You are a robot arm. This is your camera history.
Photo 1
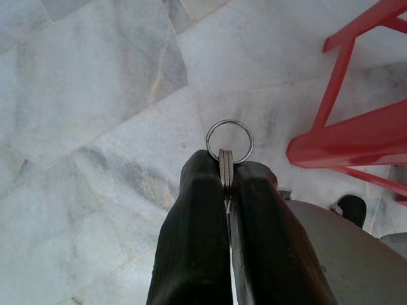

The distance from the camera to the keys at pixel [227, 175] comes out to 0.08 meters.
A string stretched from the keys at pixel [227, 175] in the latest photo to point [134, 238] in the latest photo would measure 0.64 meters.
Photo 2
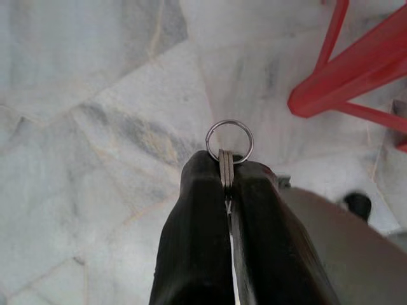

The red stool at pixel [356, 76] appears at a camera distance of 0.39 meters.
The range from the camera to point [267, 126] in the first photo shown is 0.64 meters.
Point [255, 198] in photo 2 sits 0.07 meters from the camera.
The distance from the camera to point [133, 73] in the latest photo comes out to 0.65 meters.
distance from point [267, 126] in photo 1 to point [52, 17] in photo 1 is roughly 0.64 meters
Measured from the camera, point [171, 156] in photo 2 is 0.65 meters away.
